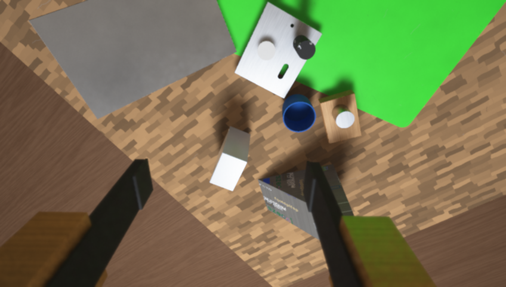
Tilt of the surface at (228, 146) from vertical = 0°
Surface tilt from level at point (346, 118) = 0°
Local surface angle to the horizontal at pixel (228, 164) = 0°
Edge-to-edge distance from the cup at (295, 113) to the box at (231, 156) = 6.1 cm
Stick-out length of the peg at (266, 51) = 0.8 cm
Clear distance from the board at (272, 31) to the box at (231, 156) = 8.1 cm
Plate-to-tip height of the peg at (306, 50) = 5.7 cm
